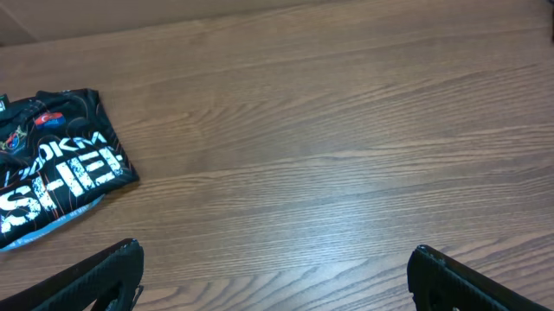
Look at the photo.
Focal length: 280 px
how much further does the gripper need to advance to be level with the black fabric located at (58, 137)
Measure in centimeters. 29.9 centimeters
Compared with the jaws, is the black fabric located at (58, 137) on the left or the right? left
